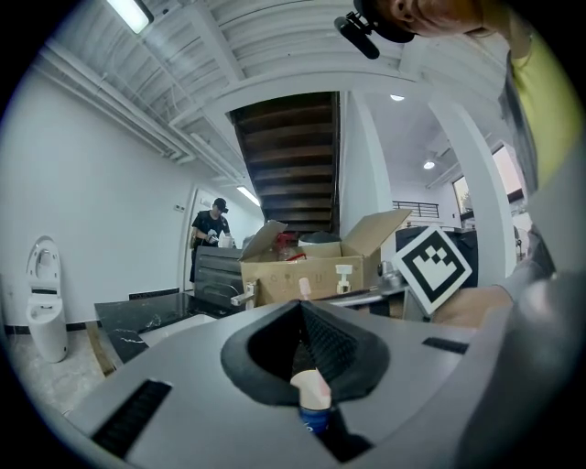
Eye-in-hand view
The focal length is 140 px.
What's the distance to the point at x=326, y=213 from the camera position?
Around 7.9 feet.
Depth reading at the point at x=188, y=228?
It's roughly 7.0 feet from the lens.
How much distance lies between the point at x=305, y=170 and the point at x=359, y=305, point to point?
Around 6.4 feet.
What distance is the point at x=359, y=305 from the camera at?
0.4 feet from the camera.
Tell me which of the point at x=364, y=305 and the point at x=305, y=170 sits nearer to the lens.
The point at x=364, y=305, by the look of it.
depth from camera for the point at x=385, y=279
Looks like 0.5 feet.
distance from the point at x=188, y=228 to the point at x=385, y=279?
9.4 feet
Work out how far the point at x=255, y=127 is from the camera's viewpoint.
It's roughly 4.9 feet from the lens.
